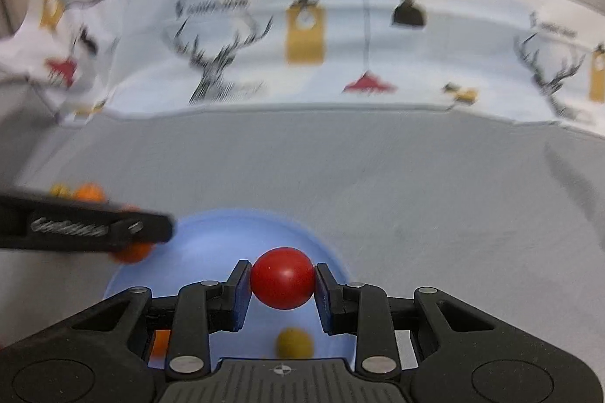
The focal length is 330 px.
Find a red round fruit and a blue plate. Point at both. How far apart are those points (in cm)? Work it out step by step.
Red round fruit: pixel (282, 277), depth ≈ 12.7 cm
Blue plate: pixel (210, 242), depth ≈ 28.1 cm
Offset in the image plane ≈ 6.5 cm
Depth offset = 28.1 - 12.7 = 15.4 cm
Distance = sqrt(offset in the image plane^2 + depth offset^2) = sqrt(6.5^2 + 15.4^2) = 16.7 cm
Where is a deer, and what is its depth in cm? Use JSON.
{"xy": [212, 88], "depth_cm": 50.1}
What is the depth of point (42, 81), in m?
0.398
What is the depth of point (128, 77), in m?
0.545
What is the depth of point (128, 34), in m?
0.501
